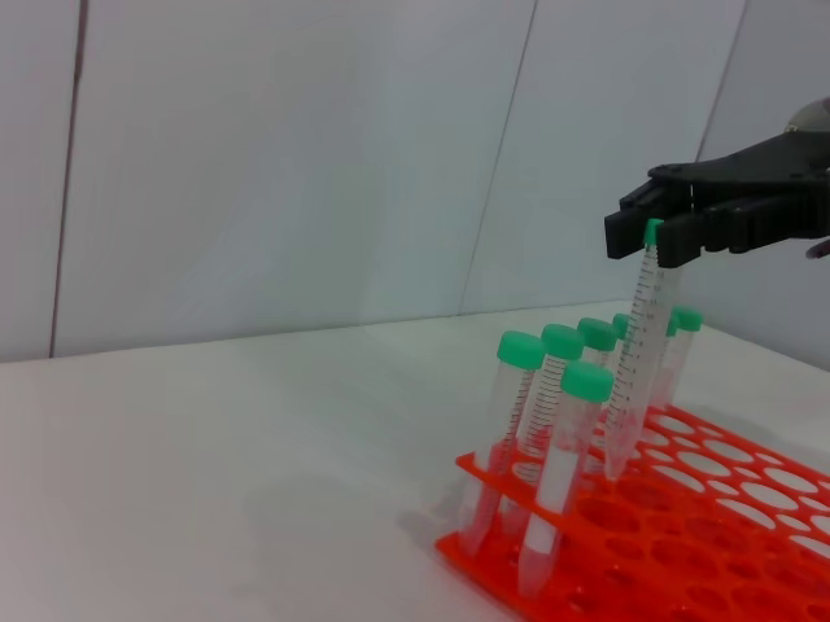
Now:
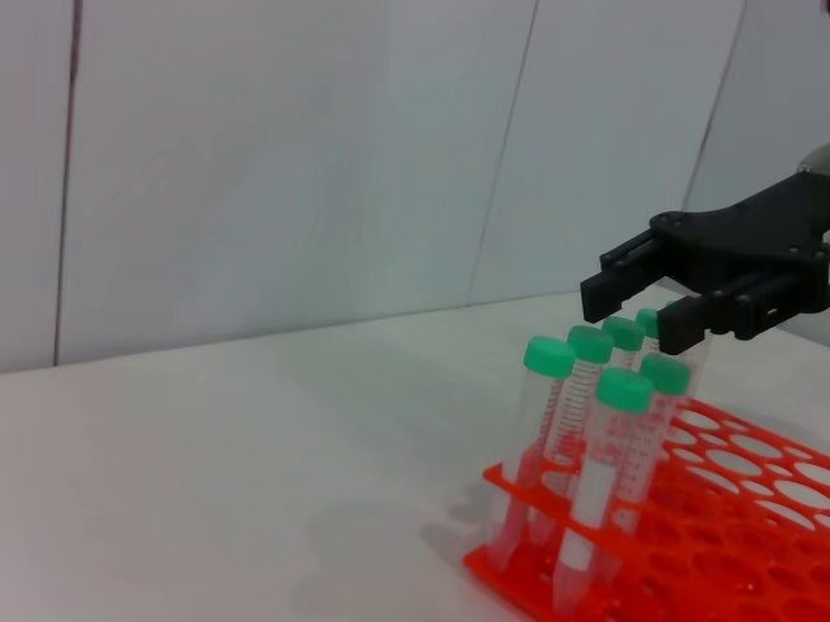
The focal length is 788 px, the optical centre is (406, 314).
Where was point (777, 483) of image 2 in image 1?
[744, 485]
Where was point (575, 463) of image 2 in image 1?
[544, 454]
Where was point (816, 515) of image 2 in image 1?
[778, 514]
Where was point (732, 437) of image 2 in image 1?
[705, 441]
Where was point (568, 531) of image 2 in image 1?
[533, 517]
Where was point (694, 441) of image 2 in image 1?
[667, 443]
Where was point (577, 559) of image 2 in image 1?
[541, 543]
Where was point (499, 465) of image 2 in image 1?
[472, 454]
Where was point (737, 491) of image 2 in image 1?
[702, 489]
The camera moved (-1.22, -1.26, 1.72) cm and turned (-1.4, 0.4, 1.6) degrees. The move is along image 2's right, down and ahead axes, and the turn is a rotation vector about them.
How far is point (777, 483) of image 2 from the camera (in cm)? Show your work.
Match in image 1: (744, 485)
Lens distortion: small
Corrected for the turn = (744, 485) rotated by (1.4, -0.4, -1.6) degrees = (740, 455)
Disparity in x = 740 - 777 = -37 px
Pixels from centre = 740 - 406 = 334 px
Depth = (focal length * move right - pixels from centre * move ahead) / disparity = (788 * (-1.22) - 334 * 1.72) / (-37) = (-961.36 - 574.48) / (-37) = -1535.84 / (-37) = 41.5 cm
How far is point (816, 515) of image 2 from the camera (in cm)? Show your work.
Match in image 1: (778, 514)
Lens distortion: small
Corrected for the turn = (778, 514) rotated by (1.4, -0.4, -1.6) degrees = (774, 483)
Disparity in x = 774 - 816 = -42 px
Pixels from centre = 774 - 406 = 368 px
Depth = (focal length * move right - pixels from centre * move ahead) / disparity = (788 * (-1.22) - 368 * 1.72) / (-42) = (-961.36 - 632.96) / (-42) = -1594.32 / (-42) = 38.0 cm
